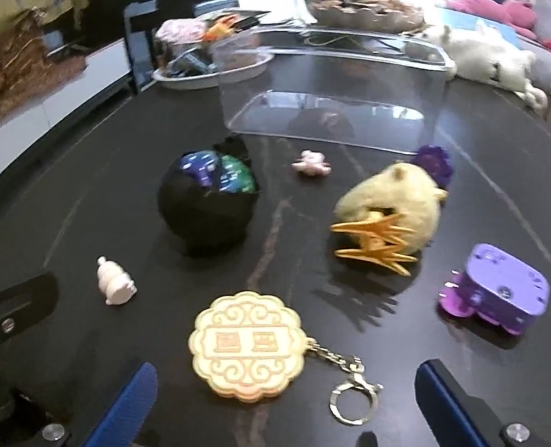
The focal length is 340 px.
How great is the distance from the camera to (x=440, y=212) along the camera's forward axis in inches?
9.54

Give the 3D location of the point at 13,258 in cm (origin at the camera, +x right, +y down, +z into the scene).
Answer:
(-23.7, 2.3, 23.7)

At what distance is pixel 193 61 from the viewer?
0.464 metres

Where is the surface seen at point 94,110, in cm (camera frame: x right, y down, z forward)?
(-96.1, -62.7, 155.2)

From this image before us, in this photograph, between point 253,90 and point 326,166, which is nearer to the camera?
point 326,166

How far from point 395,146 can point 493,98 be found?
1.118ft

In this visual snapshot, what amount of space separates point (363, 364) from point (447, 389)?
0.257 ft

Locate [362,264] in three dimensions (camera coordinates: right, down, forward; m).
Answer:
(0.055, 0.025, 0.207)

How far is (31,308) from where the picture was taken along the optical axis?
0.319 ft

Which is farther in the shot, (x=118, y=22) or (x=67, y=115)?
(x=118, y=22)

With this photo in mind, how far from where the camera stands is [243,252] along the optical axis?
22.1 cm

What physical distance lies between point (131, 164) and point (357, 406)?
0.307m

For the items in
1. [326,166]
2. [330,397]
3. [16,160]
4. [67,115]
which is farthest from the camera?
[67,115]

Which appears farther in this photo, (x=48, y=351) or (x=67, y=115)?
(x=67, y=115)

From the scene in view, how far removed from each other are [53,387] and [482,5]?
275.5 centimetres

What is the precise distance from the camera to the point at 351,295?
190mm

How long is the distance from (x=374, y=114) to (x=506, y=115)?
29.4cm

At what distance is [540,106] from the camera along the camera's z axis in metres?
0.447

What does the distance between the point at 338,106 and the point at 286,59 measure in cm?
6.5

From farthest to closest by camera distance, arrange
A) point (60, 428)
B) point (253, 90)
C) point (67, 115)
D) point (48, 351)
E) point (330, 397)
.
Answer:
point (67, 115) → point (253, 90) → point (48, 351) → point (330, 397) → point (60, 428)

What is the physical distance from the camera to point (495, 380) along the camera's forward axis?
138 mm

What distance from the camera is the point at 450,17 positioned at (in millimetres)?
620

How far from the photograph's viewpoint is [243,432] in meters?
0.133
